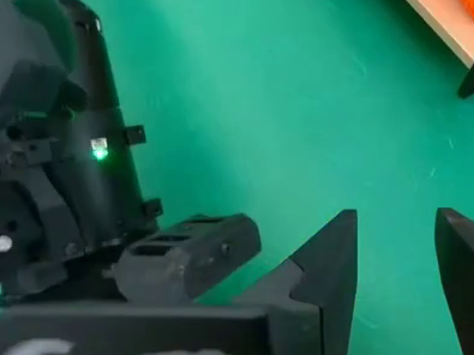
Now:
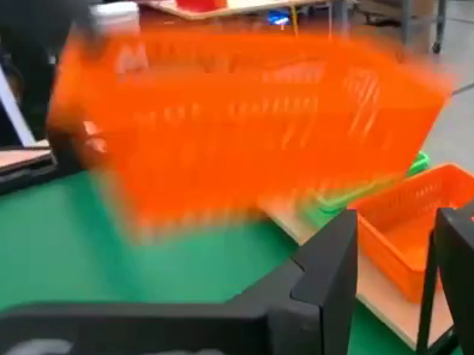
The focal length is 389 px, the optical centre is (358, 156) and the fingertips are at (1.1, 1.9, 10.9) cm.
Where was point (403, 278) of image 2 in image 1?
out of view
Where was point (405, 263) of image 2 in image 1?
out of view
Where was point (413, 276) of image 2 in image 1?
out of view
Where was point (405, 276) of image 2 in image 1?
out of view
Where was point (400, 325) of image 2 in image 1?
[460, 42]
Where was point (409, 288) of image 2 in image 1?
out of view
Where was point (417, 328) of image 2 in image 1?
out of view
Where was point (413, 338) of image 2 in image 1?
[472, 57]
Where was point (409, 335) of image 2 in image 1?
[468, 52]
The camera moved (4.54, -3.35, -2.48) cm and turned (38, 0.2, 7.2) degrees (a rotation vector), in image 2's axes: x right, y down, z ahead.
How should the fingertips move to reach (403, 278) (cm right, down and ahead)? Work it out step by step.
Same point in image 1: out of view, so can't triangulate
Estimated depth ≈ 34.5 cm
Right of the camera = (x - centre x) × depth / focal length = (403 - 358) × 34.5 / 389 = 4.0 cm
Down from the camera = (y - centre y) × depth / focal length = (278 - 156) × 34.5 / 389 = 10.8 cm
From the fingertips = (right, down, depth) - fingertips = (4.0, 10.8, 34.5) - (1.1, 1.9, 10.9) = (2.9, 8.9, 23.6) cm
Between the fingers? no
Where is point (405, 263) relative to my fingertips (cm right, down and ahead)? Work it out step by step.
Same point in image 1: out of view, so can't triangulate
Estimated depth ≈ 33.2 cm
Right of the camera = (x - centre x) × depth / focal length = (405 - 358) × 33.2 / 389 = 4.0 cm
Down from the camera = (y - centre y) × depth / focal length = (263 - 156) × 33.2 / 389 = 9.1 cm
From the fingertips = (right, down, depth) - fingertips = (4.0, 9.1, 33.2) - (1.1, 1.9, 10.9) = (2.9, 7.2, 22.3) cm
Between the fingers? no
